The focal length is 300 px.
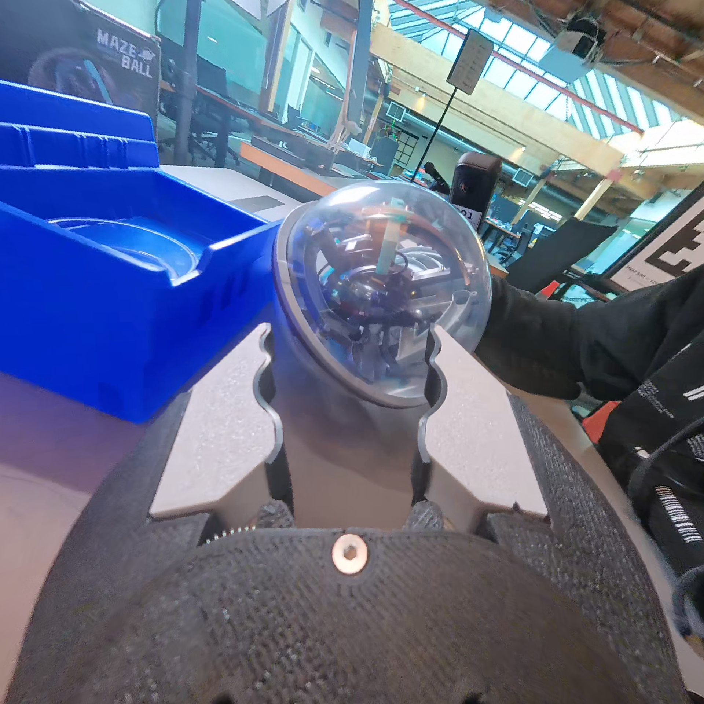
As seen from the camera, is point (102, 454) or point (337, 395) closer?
point (102, 454)

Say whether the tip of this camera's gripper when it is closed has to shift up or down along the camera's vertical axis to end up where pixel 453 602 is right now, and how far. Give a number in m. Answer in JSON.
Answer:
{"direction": "down", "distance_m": 0.052}

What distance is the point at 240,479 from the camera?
0.215ft

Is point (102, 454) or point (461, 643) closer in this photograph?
point (461, 643)

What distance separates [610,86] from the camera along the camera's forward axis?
179.34 inches

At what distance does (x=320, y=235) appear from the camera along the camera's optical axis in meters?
0.166

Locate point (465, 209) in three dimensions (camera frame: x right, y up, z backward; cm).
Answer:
(13.0, 16.3, -33.7)

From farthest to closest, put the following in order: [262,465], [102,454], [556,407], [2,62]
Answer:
[556,407] → [2,62] → [102,454] → [262,465]

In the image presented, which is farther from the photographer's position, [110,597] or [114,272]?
[114,272]

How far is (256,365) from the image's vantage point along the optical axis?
10.2 cm

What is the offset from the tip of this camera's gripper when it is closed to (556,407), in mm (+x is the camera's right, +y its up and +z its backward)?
(270, -88, -238)

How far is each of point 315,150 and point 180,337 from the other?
0.888m

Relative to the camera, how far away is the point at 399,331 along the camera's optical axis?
0.162m

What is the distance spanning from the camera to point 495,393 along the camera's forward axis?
0.091 metres

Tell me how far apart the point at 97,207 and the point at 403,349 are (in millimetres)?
339

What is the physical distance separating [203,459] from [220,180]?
713 millimetres

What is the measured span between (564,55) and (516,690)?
5.341 m

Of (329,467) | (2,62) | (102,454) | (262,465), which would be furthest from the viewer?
(2,62)

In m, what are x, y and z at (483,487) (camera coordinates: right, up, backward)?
(0.029, -0.030, -0.065)

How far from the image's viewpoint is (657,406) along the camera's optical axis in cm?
29.9

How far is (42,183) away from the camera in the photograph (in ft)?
0.783

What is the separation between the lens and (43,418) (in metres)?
0.145

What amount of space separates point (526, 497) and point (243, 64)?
670.2 cm

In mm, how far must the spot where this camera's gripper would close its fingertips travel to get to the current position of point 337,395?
104

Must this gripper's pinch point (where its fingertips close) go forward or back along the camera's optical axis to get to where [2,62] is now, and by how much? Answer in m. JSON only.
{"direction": "forward", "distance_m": 0.072}

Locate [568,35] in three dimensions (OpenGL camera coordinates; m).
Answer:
(2.378, 3.476, -3.239)

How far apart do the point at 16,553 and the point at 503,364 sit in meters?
0.443
